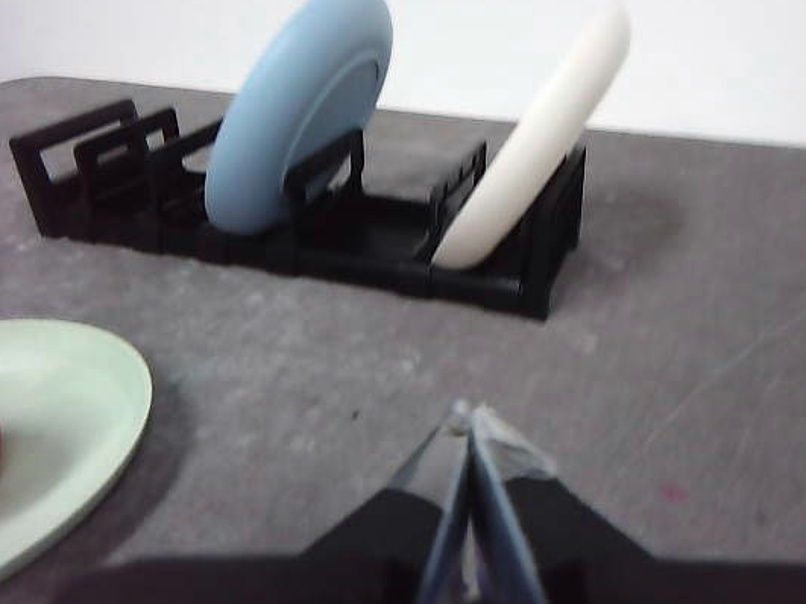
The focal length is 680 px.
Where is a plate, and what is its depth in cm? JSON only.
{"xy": [313, 87], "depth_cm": 40.1}
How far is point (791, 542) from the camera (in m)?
0.287
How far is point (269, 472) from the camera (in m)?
0.321
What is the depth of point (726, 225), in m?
0.547
